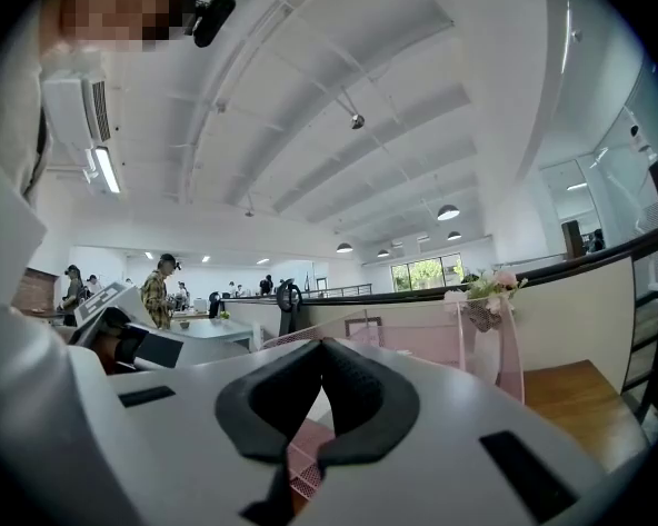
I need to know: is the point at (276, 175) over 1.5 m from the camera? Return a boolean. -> true
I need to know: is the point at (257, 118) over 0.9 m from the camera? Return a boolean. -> true
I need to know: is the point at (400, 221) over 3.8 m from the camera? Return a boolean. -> true
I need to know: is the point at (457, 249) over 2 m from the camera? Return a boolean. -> true
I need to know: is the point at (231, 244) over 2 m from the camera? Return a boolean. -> true
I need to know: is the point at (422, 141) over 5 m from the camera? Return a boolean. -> false
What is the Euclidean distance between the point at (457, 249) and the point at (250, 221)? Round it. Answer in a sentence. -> The distance is about 6.8 m.
